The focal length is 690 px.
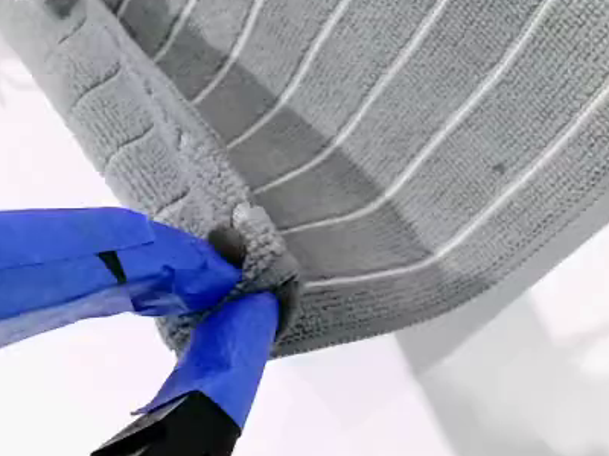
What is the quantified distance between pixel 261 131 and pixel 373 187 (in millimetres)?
42

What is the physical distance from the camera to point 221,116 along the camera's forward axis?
211 millimetres

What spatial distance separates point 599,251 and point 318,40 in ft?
0.295

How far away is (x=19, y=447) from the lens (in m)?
0.307

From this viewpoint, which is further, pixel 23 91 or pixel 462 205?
pixel 23 91

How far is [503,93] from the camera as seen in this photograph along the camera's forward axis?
0.155 m

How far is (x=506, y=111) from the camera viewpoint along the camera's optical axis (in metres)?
0.155

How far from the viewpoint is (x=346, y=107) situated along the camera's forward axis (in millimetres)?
183

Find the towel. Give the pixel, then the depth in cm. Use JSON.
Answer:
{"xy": [404, 53], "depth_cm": 16.9}

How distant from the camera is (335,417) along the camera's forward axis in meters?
0.210

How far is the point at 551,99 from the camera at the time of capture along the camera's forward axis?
148mm

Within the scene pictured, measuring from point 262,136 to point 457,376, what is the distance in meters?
0.088

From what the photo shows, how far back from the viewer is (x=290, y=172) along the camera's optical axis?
0.192 m

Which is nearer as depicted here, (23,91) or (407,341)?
(407,341)

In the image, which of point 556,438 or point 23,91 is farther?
point 23,91

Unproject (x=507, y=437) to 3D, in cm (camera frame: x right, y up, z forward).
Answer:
(5.4, -5.6, 18.4)

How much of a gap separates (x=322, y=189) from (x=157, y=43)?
8.8 cm

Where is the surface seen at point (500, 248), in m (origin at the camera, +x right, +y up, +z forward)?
(0.046, -0.005, 0.160)
